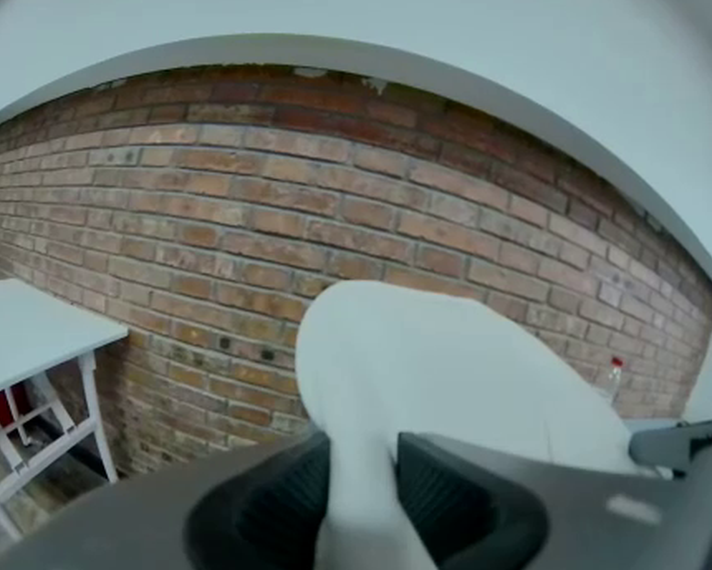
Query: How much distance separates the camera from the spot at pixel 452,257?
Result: 53.2 centimetres
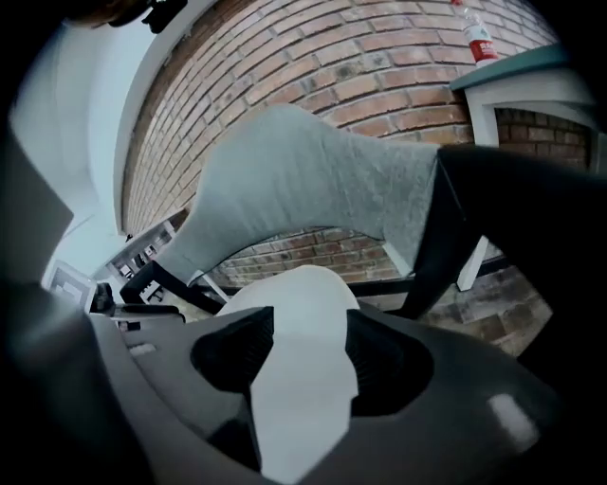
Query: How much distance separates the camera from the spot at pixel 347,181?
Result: 16.9 centimetres
